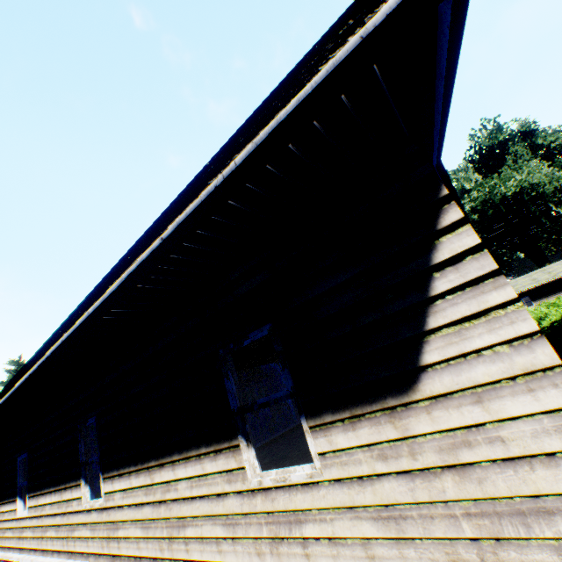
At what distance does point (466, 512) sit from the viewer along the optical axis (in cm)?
203

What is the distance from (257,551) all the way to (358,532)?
1357 millimetres

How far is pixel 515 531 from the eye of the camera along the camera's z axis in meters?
1.87

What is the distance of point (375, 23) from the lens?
1.47 metres

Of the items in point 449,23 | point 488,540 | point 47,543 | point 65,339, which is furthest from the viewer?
point 47,543

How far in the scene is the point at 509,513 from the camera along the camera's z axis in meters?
1.89

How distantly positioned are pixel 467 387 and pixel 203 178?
2.54 m

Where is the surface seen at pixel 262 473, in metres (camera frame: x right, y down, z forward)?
(-0.20, 2.19, 3.19)

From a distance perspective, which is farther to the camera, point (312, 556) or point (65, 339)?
point (65, 339)

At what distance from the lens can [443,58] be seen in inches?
83.3

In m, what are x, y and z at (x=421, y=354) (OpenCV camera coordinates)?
(1.15, 0.60, 2.30)

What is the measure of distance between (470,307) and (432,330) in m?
0.32

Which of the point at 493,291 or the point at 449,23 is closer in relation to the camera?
the point at 449,23

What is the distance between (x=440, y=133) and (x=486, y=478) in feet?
13.5

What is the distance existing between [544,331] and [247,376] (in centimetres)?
1694

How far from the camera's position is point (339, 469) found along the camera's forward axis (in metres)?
2.62

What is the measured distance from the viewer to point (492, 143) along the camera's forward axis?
60.8 metres

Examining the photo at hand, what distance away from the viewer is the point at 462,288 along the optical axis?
217 cm

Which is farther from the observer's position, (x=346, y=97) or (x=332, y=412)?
(x=332, y=412)

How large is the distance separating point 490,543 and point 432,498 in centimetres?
38

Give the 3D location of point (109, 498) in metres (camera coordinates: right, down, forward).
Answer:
(-3.15, 3.98, 5.15)

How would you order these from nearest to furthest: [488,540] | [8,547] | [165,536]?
[488,540] → [165,536] → [8,547]

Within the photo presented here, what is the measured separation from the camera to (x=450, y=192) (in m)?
7.74
